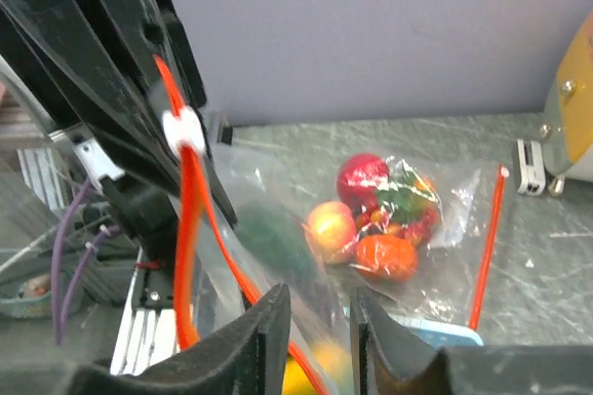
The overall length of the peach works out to 83 millimetres.
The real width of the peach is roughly 55 millimetres.
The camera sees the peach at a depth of 510 millimetres.
